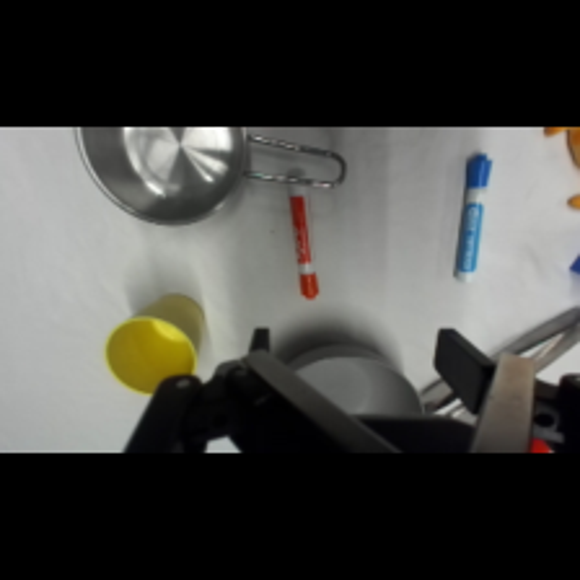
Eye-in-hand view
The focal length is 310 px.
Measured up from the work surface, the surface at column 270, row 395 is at 0.248m.
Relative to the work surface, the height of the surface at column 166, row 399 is 0.247m.
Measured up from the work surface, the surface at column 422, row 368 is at 0.000m.
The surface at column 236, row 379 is 0.237m above the work surface.
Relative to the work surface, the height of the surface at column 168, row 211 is 0.033m.
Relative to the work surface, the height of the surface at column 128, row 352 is 0.055m.
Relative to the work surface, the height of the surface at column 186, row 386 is 0.240m.
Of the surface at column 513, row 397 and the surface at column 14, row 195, the surface at column 14, row 195 is lower.
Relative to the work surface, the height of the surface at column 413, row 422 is 0.258m.
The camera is 0.325m above the work surface.
